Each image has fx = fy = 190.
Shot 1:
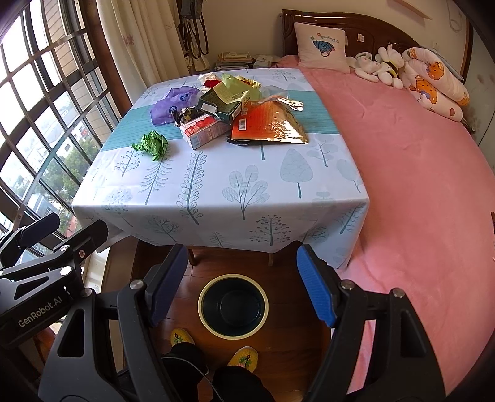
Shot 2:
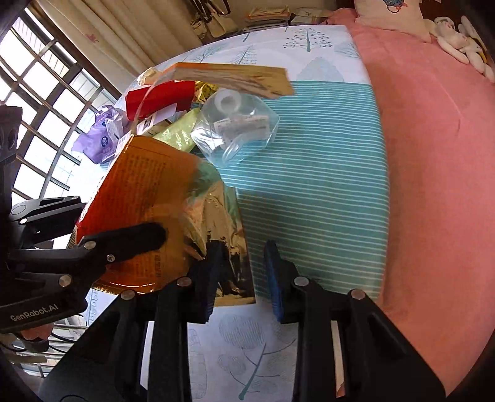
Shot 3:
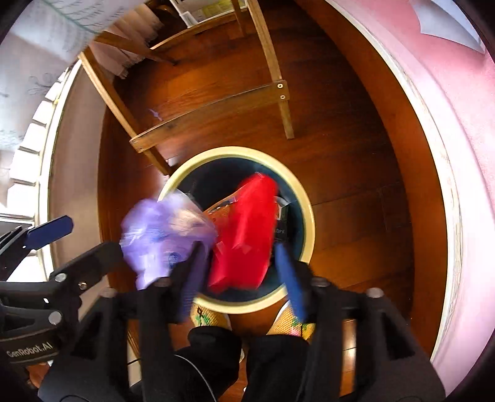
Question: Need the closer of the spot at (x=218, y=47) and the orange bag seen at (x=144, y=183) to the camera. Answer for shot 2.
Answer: The orange bag seen at (x=144, y=183) is closer to the camera.

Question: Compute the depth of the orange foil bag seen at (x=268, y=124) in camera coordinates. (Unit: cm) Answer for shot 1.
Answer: Its depth is about 36.0 cm.

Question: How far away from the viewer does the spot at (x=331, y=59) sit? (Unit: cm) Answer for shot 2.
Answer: I'd say 18.5 cm.

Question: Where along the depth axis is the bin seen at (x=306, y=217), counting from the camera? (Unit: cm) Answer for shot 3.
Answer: Around 24.0 cm.

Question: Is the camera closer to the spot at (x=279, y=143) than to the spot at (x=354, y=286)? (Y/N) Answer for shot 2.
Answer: N

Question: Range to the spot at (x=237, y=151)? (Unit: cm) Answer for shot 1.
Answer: I'd estimate 36.4 cm.

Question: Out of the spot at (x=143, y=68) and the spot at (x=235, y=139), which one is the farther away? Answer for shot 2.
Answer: The spot at (x=143, y=68) is deeper.

